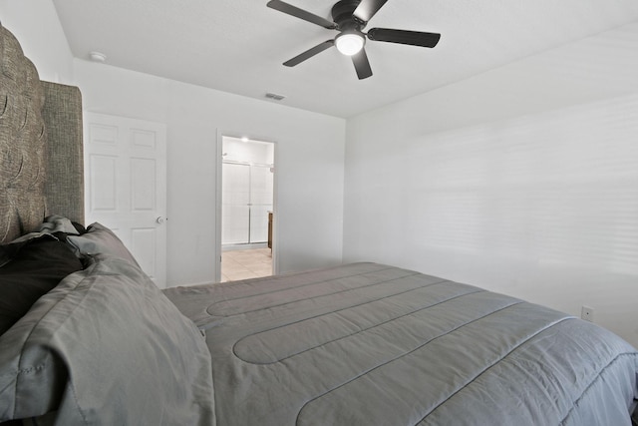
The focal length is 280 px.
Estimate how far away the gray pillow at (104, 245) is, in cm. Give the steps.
Endpoints: (69, 236), (139, 265)
True size ≈ 29.1 cm
Size in the image = √((139 - 69)² + (265 - 236)²) = 76 px
Distance from the camera = focal length · true size / size in the image = 280 · 29.1 / 76 = 107.2 cm
